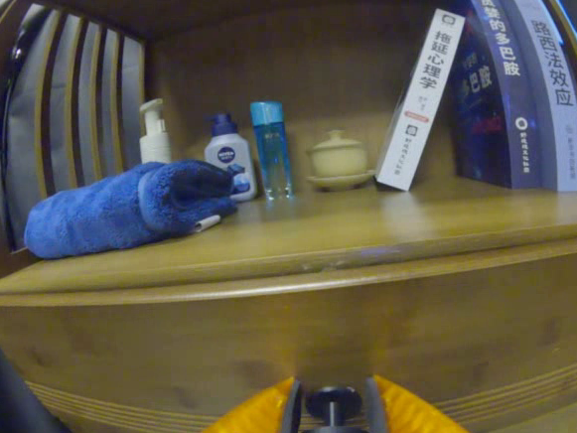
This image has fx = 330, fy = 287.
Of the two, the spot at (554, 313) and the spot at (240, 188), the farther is the spot at (240, 188).
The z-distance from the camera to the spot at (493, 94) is 257 mm.
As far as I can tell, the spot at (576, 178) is 206 mm from the camera.
